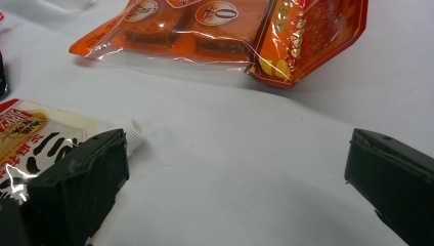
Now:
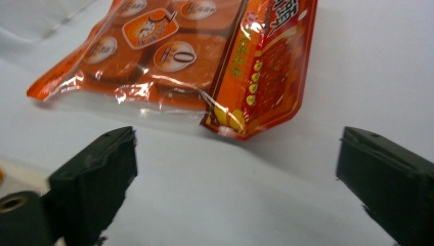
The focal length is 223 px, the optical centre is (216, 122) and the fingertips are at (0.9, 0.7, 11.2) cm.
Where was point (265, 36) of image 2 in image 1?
out of view
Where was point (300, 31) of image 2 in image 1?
out of view
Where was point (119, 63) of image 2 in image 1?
[160, 20]
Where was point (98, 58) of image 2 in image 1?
[140, 17]
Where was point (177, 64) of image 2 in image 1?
[219, 19]
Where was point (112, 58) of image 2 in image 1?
[153, 17]
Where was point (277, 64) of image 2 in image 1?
[326, 12]
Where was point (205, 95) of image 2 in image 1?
[248, 47]
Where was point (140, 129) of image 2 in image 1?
[180, 83]
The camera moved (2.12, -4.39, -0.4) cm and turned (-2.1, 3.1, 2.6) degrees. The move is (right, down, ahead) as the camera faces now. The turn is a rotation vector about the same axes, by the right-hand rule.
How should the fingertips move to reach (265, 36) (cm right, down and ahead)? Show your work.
Match in image 1: out of view, so can't triangulate
Depth ≈ 20.0 cm
Right of the camera = (x - centre x) × depth / focal length = (265 - 216) × 20.0 / 223 = 4.4 cm
Down from the camera = (y - centre y) × depth / focal length = (36 - 122) × 20.0 / 223 = -7.7 cm
Offset = (right, down, depth) - fingertips = (4.4, -7.7, 20.0) - (0.9, 0.7, 11.2) = (3.5, -8.4, 8.8) cm
Would the fingertips close on that exact spot? no
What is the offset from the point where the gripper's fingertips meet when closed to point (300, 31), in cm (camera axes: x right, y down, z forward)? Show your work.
Match in image 1: out of view, so can't triangulate
Depth ≈ 15.2 cm
Right of the camera = (x - centre x) × depth / focal length = (300 - 216) × 15.2 / 223 = 5.7 cm
Down from the camera = (y - centre y) × depth / focal length = (31 - 122) × 15.2 / 223 = -6.2 cm
Offset = (right, down, depth) - fingertips = (5.7, -6.2, 15.2) - (0.9, 0.7, 11.2) = (4.8, -6.9, 4.0) cm
Would the fingertips close on that exact spot? no
